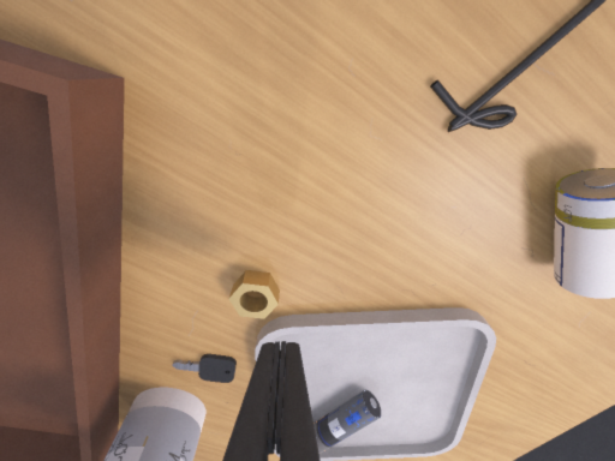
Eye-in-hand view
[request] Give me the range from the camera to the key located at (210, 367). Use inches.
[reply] 8.7
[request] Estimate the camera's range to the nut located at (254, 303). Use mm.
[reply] 189
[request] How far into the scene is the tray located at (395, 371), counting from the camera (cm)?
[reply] 22.7
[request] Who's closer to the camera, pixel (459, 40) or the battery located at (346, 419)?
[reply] pixel (459, 40)
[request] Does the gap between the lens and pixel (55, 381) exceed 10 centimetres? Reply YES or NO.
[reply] YES
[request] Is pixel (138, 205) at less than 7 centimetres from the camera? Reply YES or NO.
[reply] NO
